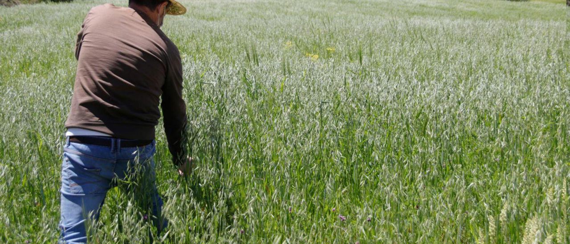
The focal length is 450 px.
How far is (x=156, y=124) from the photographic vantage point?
7.30ft

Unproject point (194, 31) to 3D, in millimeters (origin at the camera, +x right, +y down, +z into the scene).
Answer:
(-1820, -1811, 9016)

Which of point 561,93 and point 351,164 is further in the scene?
point 561,93

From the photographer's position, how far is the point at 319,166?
2562 mm

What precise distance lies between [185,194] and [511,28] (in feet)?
30.0

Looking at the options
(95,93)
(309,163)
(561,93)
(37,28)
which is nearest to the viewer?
(95,93)

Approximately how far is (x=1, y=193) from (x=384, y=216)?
175cm

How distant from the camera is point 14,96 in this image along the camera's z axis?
400 cm

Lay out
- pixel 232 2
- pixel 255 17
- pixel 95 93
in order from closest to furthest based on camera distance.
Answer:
pixel 95 93 → pixel 255 17 → pixel 232 2

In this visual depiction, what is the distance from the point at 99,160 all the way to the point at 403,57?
449 cm

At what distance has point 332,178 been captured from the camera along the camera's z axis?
2.36 meters

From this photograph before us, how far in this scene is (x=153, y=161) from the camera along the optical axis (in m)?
2.25

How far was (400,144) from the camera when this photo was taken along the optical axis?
285 cm

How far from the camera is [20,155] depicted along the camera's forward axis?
270 centimetres

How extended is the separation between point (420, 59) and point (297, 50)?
200 centimetres

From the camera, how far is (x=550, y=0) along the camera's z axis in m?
40.0

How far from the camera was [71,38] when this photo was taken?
823cm

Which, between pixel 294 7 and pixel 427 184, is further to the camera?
pixel 294 7

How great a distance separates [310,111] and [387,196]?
1.36 meters

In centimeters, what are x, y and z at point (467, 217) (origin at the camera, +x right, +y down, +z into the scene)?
(83, 43, 204)

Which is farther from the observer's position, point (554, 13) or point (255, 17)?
point (554, 13)

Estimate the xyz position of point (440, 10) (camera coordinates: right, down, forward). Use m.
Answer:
(6.57, -4.72, 19.00)

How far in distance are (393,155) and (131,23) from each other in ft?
5.05
